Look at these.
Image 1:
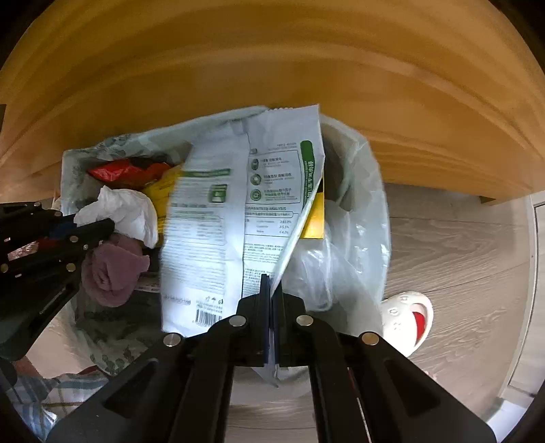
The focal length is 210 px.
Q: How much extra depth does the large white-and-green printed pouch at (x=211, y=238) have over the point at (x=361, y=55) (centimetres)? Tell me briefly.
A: Something like 5.9 centimetres.
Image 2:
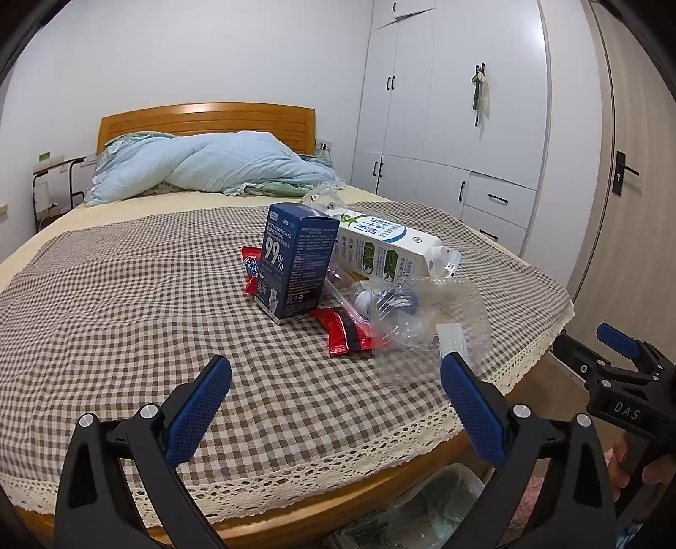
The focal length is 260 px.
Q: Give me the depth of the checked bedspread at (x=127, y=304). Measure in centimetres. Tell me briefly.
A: The camera is 29.8 centimetres from the checked bedspread at (x=127, y=304).
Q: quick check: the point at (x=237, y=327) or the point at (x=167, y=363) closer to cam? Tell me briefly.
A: That would be the point at (x=167, y=363).
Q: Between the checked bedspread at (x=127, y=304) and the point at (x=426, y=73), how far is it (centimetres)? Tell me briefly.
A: I'd say 203.6 centimetres.
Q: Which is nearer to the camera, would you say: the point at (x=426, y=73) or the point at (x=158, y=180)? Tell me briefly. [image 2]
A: Pretty sure it's the point at (x=158, y=180).
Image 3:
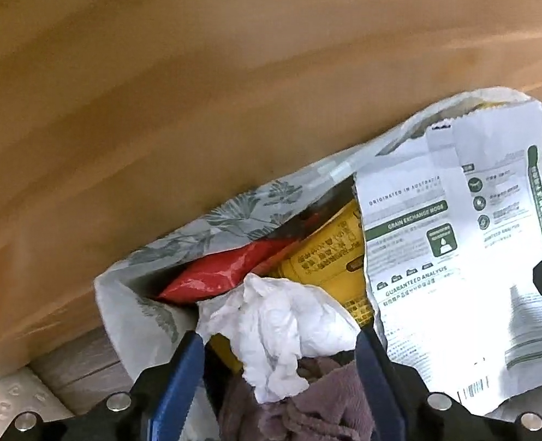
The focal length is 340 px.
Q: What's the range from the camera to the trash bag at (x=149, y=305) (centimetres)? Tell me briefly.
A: That's 14.2 centimetres.
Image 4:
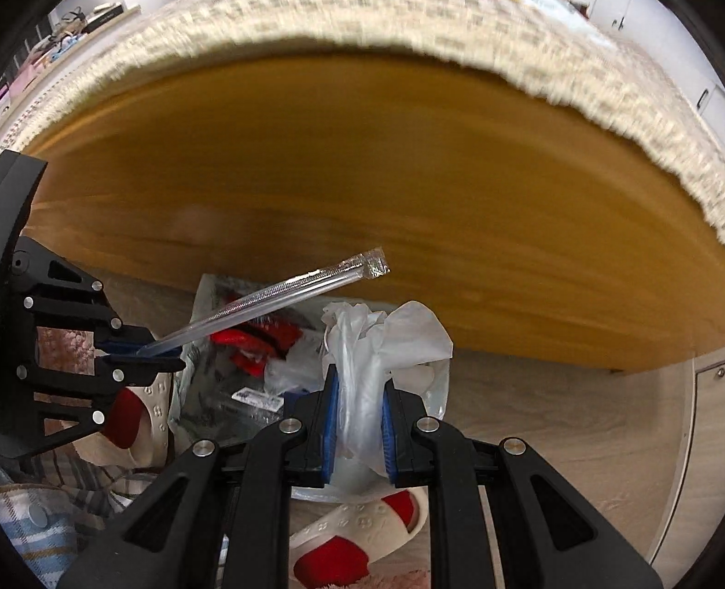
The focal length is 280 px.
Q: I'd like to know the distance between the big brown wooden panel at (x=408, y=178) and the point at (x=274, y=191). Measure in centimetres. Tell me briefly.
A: They're about 7.8 centimetres apart.
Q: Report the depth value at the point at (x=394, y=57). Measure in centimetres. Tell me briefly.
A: 6.9 centimetres or so.
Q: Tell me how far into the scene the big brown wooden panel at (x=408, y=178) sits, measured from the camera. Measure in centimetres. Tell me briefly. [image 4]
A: Roughly 12.6 centimetres.
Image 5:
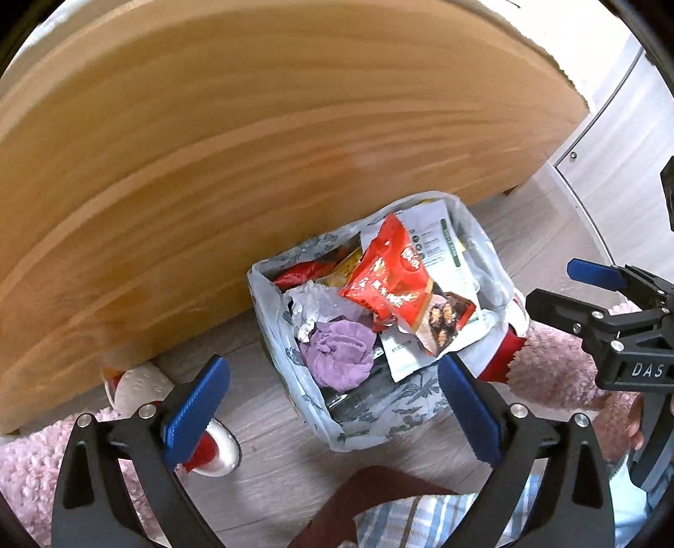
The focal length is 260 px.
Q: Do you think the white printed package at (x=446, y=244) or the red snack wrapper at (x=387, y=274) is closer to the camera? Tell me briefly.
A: It looks like the red snack wrapper is nearer.
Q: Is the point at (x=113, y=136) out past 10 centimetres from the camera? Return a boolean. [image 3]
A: False
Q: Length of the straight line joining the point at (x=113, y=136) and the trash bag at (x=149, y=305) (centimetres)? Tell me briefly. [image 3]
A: Roughly 9.5 centimetres in a straight line.
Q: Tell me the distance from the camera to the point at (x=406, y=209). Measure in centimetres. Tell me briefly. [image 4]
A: About 14.8 centimetres.
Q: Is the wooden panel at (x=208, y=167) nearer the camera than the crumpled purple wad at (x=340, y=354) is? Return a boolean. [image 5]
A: True
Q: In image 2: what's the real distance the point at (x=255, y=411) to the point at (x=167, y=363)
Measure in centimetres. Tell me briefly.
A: 11.6 centimetres or so.
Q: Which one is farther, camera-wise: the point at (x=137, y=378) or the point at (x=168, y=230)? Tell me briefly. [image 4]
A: The point at (x=168, y=230) is further.
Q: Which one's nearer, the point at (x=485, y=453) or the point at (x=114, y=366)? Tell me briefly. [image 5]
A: That would be the point at (x=485, y=453).
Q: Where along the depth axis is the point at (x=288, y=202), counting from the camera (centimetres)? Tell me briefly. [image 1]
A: About 11.7 centimetres.
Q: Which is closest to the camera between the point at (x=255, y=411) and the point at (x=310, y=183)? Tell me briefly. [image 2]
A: The nearer one is the point at (x=255, y=411).
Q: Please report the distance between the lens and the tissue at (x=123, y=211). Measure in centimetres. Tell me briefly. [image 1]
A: Estimated at 11.9 centimetres.
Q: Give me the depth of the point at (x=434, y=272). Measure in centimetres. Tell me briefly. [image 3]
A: Roughly 14.8 centimetres from the viewpoint.
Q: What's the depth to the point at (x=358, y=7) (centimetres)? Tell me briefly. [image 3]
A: Around 6.5 centimetres.
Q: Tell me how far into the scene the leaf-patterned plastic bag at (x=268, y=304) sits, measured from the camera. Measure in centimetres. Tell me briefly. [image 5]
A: I'd say 22.2 centimetres.
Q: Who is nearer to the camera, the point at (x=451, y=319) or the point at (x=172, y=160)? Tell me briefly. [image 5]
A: Going with the point at (x=172, y=160).
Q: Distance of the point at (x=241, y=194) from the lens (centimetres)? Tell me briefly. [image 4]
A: It's 15.9 centimetres away.
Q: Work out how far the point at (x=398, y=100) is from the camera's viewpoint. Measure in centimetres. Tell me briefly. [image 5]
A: Estimated at 13.0 centimetres.
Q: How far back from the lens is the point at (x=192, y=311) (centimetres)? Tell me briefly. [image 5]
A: 23.1 centimetres from the camera.
